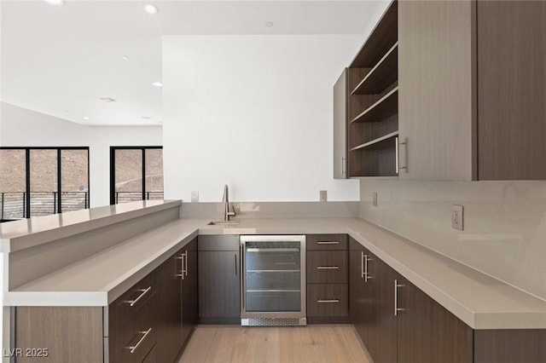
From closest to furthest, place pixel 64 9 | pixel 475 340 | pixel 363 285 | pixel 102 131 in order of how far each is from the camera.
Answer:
pixel 475 340 → pixel 363 285 → pixel 64 9 → pixel 102 131

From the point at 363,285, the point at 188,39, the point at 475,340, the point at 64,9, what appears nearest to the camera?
the point at 475,340

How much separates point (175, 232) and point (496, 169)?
209cm

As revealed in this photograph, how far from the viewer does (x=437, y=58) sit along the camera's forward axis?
51.0 inches

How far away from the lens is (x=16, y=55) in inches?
147

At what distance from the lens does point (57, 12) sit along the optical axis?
280 cm

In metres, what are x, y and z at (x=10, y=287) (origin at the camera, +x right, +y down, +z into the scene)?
(-0.95, 0.39, 1.22)

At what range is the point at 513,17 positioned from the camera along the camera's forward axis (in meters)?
1.06

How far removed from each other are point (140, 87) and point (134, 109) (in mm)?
1542

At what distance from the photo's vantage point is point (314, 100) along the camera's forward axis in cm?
337

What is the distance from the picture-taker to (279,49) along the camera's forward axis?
337 centimetres

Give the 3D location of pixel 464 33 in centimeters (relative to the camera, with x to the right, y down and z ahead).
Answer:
(63, -49, 111)

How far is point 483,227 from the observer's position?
1.41 m

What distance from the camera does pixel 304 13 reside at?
2891 mm

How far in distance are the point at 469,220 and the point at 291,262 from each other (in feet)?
4.90

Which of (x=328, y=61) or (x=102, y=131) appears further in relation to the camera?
(x=102, y=131)

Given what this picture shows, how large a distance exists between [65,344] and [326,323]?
2.04 meters

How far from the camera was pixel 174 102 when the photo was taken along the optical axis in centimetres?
337

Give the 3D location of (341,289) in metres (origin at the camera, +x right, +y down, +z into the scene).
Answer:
(0.56, 0.87, 2.71)

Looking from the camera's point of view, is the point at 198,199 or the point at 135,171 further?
the point at 135,171

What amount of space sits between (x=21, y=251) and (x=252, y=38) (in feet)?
9.17

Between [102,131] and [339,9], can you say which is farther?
[102,131]

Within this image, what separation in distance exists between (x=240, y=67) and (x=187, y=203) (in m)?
1.46
